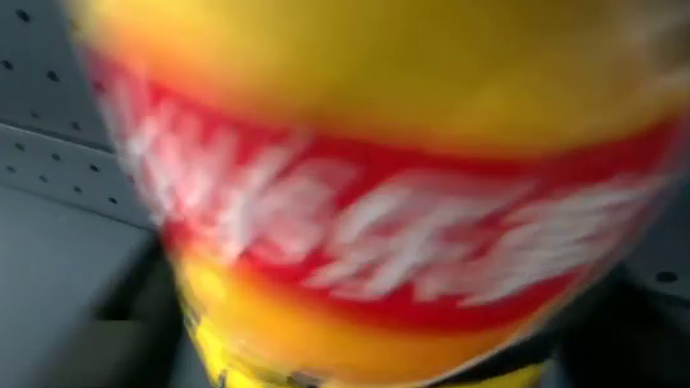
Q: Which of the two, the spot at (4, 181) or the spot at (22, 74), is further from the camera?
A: spot at (4, 181)
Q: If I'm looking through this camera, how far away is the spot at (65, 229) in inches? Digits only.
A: 10.8
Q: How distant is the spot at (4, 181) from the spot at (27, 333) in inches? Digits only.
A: 5.0
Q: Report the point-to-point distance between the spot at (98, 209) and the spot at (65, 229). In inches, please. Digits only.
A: 1.1
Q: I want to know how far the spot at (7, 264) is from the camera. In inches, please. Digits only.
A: 10.1
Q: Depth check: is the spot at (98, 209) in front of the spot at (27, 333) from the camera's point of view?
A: No.
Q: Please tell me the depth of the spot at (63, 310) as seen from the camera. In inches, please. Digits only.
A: 9.2
